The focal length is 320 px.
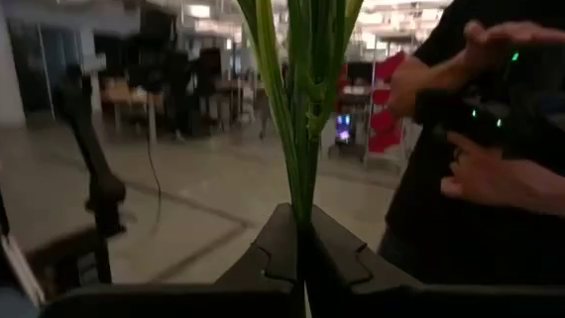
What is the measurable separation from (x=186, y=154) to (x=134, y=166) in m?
0.839

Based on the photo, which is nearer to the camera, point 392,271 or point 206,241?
point 392,271

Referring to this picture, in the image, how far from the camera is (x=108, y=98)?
5621 millimetres

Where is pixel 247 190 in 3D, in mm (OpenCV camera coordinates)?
(-383, 345, 3460)

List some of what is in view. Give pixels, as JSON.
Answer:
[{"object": "person", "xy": [506, 177]}]

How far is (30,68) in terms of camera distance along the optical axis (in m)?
4.767

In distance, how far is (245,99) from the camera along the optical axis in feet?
19.565

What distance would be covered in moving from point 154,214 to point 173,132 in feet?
10.220

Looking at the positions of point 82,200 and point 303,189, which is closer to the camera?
point 303,189

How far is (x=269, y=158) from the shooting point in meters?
4.731

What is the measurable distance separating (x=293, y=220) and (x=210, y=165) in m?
4.280

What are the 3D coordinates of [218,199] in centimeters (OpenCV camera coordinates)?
(-64.9, 41.3, 322.7)

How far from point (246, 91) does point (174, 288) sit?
6.059 m

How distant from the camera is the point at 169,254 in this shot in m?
2.262

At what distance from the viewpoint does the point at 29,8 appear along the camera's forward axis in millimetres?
4618

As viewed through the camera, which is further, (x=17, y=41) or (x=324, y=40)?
(x=17, y=41)

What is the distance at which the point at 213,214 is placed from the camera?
2901 millimetres

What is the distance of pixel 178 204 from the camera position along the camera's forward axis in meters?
3.063
